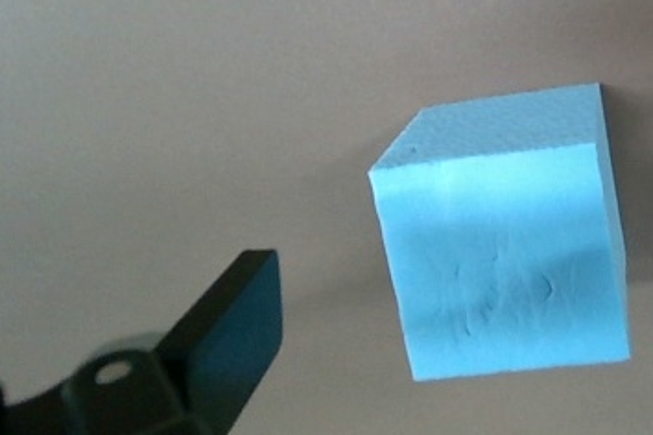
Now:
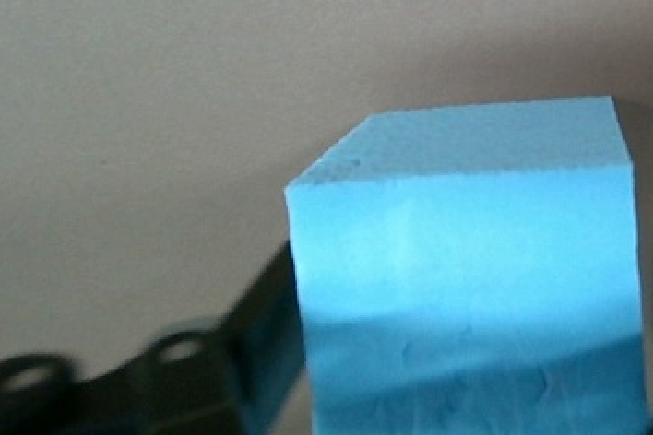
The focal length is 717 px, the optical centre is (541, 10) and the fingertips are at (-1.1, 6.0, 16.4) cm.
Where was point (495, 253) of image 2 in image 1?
[510, 205]
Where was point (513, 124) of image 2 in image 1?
[523, 112]
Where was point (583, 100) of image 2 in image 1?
[577, 87]
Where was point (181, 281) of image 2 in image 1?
[298, 236]
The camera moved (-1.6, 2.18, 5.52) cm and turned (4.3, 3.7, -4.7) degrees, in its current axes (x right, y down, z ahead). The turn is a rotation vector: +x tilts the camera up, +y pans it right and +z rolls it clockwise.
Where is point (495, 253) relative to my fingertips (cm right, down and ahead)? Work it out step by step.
In image 1: (510, 205)
Lens distortion: small
With the camera's turn undone = (510, 205) rotated by (-4.3, -3.7, 4.7) degrees = (444, 260)
Shift in x = 444 - 495 = -51 px
Pixels from centre = 444 - 541 = -97 px
Depth = (focal length * move right - pixels from centre * move ahead) / shift = (717 * (-1.6) - (-97) * 5.52) / (-51) = (-1147.2 - (-535.44)) / (-51) = -611.76 / (-51) = 12.0 cm
Right of the camera = (x - centre x) * depth / focal length = (495 - 541) * 12.0 / 717 = -0.8 cm
Down from the camera = (y - centre y) * depth / focal length = (253 - 10) * 12.0 / 717 = 4.1 cm
From the fingertips = (right, down, depth) - fingertips = (-0.8, 4.1, 12.0) - (-1.1, 6.0, 16.4) = (0.3, -1.9, -4.4) cm
Would the fingertips close on that exact spot? no
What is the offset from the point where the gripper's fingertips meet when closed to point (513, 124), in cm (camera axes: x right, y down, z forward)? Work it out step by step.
In image 1: (523, 112)
Lens distortion: small
With the camera's turn undone = (523, 112) rotated by (-4.3, -3.7, 4.7) degrees = (465, 164)
Shift in x = 465 - 513 = -48 px
Pixels from centre = 465 - 541 = -76 px
Depth = (focal length * move right - pixels from centre * move ahead) / shift = (717 * (-1.6) - (-76) * 5.52) / (-48) = (-1147.2 - (-419.52)) / (-48) = -727.68 / (-48) = 15.2 cm
Right of the camera = (x - centre x) * depth / focal length = (513 - 541) * 15.2 / 717 = -0.6 cm
Down from the camera = (y - centre y) * depth / focal length = (124 - 10) * 15.2 / 717 = 2.4 cm
From the fingertips = (right, down, depth) - fingertips = (-0.6, 2.4, 15.2) - (-1.1, 6.0, 16.4) = (0.5, -3.6, -1.2) cm
Would the fingertips close on that exact spot? no
